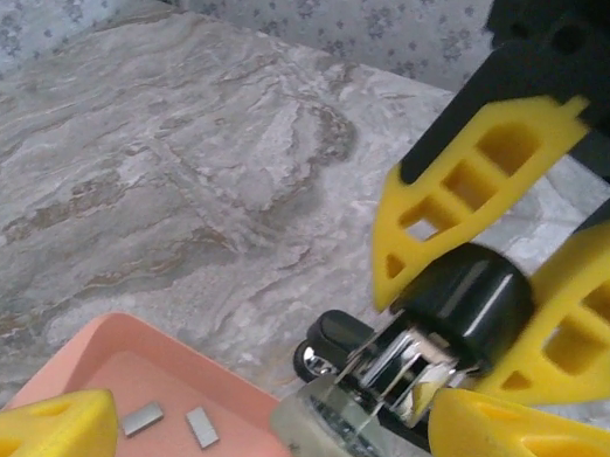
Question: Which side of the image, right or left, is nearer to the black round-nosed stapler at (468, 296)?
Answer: Right.

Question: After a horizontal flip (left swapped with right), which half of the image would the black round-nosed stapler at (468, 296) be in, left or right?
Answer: Left.

